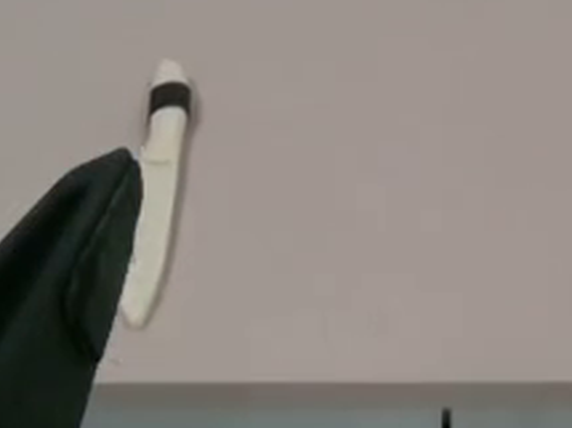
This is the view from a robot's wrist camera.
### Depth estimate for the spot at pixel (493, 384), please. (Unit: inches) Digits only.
13.3

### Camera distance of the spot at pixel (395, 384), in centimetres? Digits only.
34.4

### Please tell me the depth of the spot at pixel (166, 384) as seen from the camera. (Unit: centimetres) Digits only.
36.0

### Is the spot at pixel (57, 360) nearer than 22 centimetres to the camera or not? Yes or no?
yes

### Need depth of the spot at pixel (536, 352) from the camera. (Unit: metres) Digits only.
0.344

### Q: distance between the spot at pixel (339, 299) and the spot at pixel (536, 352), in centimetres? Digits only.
8.8

